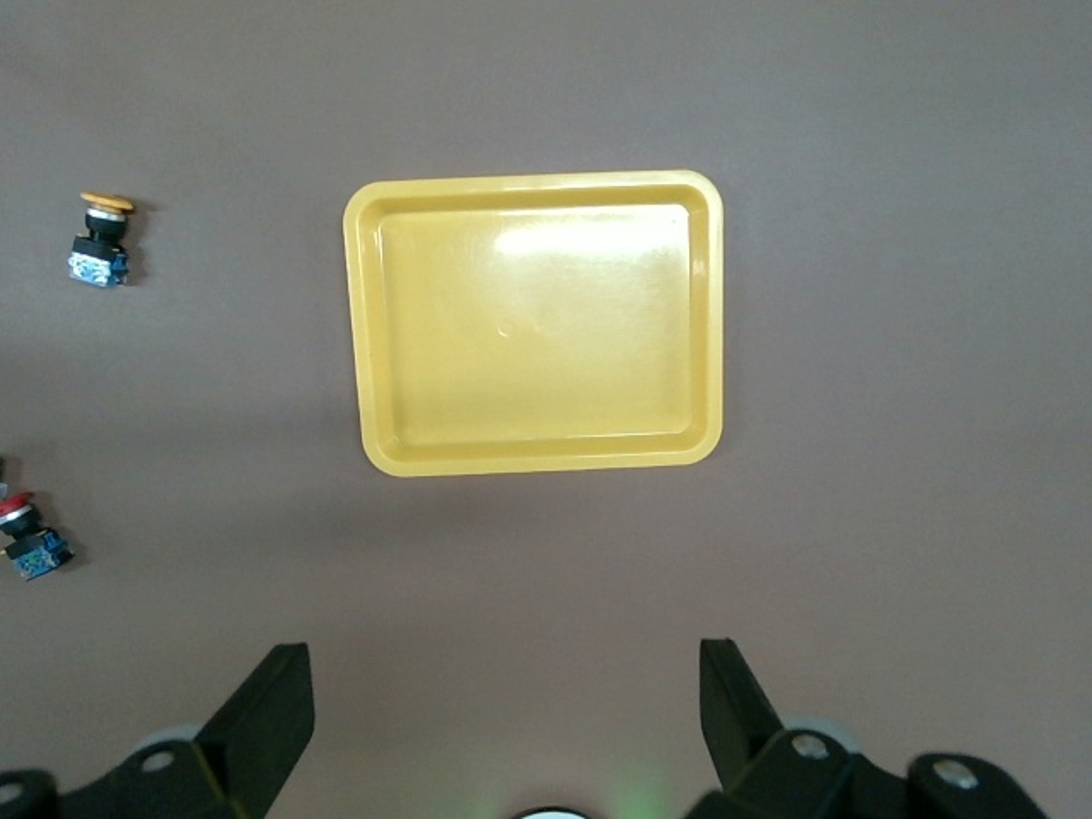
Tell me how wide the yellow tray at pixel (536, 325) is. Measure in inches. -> 13.1 inches.
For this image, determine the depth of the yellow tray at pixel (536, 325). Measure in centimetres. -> 61.8 centimetres.
